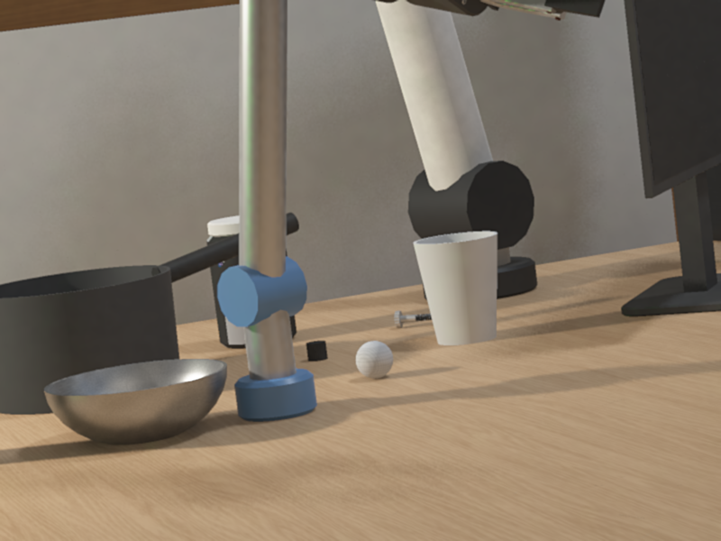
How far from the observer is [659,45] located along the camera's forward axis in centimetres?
208.1

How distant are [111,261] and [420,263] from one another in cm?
60.8

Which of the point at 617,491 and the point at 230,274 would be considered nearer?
the point at 617,491

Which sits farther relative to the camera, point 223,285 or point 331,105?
point 331,105

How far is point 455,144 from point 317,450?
822 millimetres

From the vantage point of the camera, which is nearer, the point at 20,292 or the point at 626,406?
the point at 626,406

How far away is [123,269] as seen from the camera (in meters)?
2.204

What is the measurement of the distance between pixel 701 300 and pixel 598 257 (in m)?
0.560

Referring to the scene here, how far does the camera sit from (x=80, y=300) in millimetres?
2022

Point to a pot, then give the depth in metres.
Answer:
[93, 322], 2.028 metres

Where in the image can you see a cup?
(460, 285)

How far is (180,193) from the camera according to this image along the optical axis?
2664mm

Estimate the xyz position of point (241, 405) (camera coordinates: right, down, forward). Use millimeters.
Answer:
(-104, 119, 1862)

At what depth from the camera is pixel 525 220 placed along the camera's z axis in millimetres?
2487

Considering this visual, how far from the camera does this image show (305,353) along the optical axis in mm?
2226

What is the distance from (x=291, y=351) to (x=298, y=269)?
73 millimetres

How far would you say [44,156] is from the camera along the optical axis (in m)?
2.602

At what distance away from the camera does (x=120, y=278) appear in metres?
2.207

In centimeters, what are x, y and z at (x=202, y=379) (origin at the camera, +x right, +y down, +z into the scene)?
(-13.5, 9.2, 180.0)
